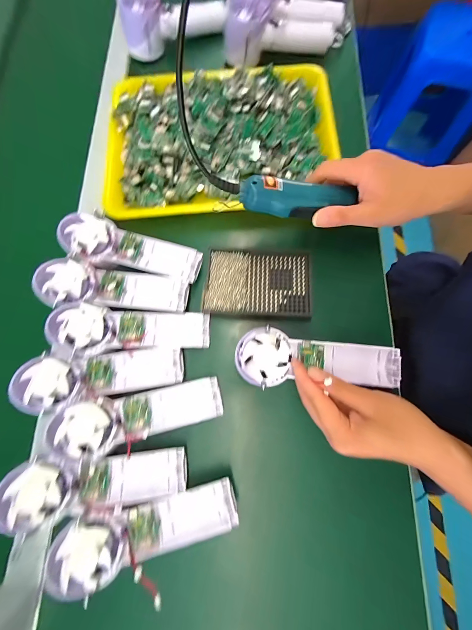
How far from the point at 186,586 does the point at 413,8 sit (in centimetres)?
204.8

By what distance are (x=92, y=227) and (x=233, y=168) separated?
21.1cm

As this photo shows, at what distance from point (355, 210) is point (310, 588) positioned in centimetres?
73.1

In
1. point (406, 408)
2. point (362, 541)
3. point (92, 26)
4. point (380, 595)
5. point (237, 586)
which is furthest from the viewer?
point (92, 26)

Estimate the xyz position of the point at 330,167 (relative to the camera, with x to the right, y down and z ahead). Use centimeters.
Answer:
(10.7, -16.6, 28.3)

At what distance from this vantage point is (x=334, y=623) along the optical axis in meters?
0.47

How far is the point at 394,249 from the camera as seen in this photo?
476mm

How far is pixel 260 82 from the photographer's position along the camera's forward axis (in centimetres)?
32.9

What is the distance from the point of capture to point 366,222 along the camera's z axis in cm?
28.2

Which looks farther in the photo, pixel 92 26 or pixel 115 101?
pixel 92 26

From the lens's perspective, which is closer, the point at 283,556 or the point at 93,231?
the point at 93,231

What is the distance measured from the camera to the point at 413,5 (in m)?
1.03

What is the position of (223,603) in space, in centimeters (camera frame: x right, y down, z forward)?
(-2.3, 52.5, 45.6)

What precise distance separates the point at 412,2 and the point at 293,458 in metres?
1.82

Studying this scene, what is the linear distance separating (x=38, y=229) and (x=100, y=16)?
83.9 centimetres

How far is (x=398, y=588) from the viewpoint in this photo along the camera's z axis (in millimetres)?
563

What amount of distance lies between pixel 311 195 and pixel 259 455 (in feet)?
2.60

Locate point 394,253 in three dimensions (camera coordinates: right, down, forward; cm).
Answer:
(30.3, -11.7, 47.8)

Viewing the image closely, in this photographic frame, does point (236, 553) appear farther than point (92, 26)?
No

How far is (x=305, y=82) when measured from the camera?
38.6 cm

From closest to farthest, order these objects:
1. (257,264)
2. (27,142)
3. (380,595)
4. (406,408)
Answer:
(406,408) < (257,264) < (380,595) < (27,142)

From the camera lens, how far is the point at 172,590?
47.1 cm

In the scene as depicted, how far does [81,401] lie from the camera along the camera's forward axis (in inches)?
10.75
